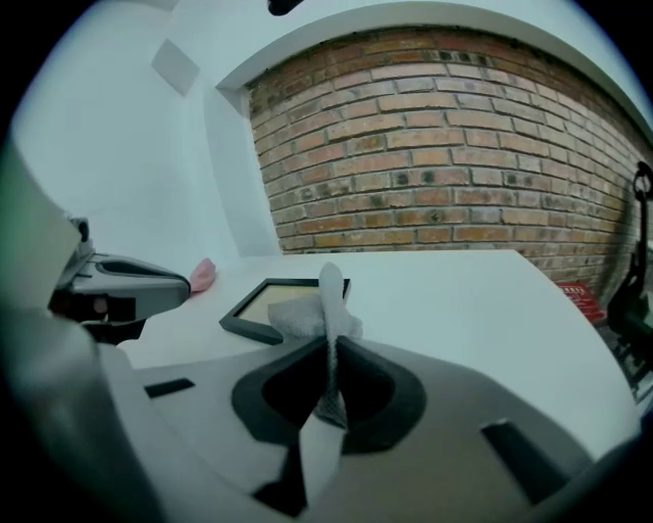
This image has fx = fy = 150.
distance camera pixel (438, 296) Somewhere near 16.5 centimeters.
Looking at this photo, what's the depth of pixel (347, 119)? I'd estimate 37.6 centimeters.
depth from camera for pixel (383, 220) I'd estimate 48.0 centimeters.
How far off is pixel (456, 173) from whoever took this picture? Close to 34.3 centimeters.
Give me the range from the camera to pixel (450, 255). 24.2 centimeters from the camera.
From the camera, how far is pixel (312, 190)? The depth is 51.1 centimeters.
